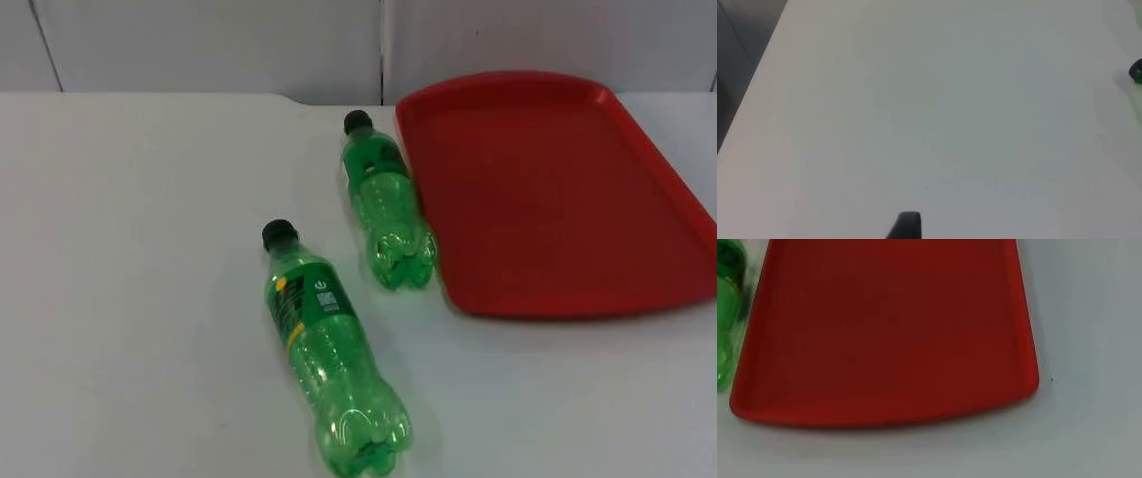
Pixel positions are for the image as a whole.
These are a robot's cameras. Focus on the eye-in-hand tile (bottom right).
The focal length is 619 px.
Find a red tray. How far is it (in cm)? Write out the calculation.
Pixel: (887, 293)
Edges: (753, 303), (1023, 283)
Apparent size = √((1023 − 753)² + (303 − 283)²) = 271 px
Actual size ≈ 25.5 cm
Distance = focal length × actual size ÷ apparent size = 619 × 25.5 ÷ 271 = 58.2 cm
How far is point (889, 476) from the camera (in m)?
0.470
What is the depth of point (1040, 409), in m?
0.507
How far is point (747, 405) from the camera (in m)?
0.514
